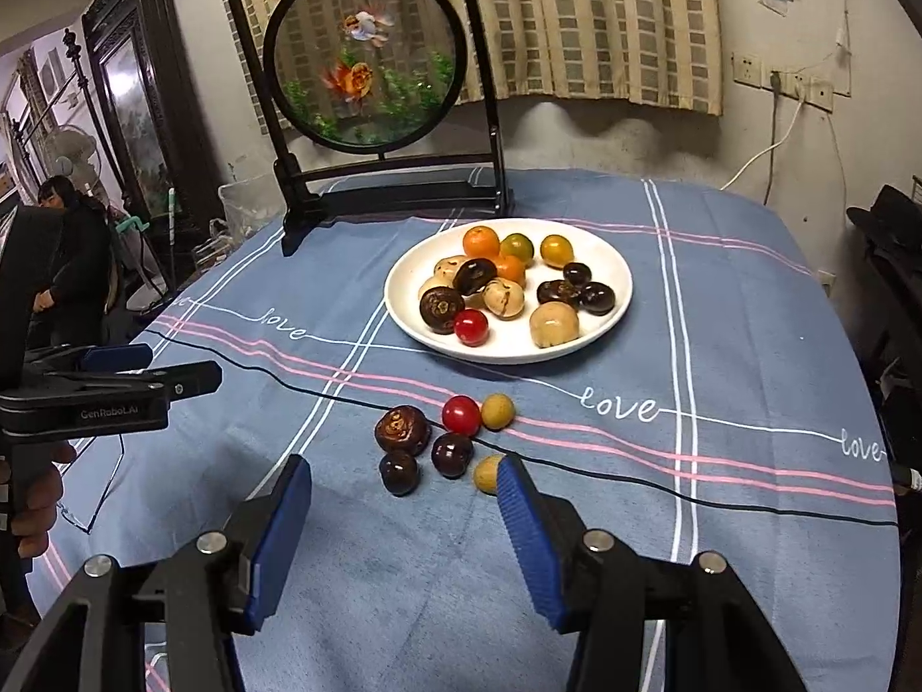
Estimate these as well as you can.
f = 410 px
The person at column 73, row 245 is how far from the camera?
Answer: The camera is 1.322 m from the person at column 73, row 245.
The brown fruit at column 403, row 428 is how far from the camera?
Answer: The camera is 0.300 m from the brown fruit at column 403, row 428.
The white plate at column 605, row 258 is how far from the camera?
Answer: The camera is 0.398 m from the white plate at column 605, row 258.
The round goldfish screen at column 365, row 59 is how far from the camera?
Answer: The camera is 0.444 m from the round goldfish screen at column 365, row 59.
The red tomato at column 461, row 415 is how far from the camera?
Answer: The camera is 0.301 m from the red tomato at column 461, row 415.
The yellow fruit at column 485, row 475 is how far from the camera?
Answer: The camera is 0.263 m from the yellow fruit at column 485, row 475.
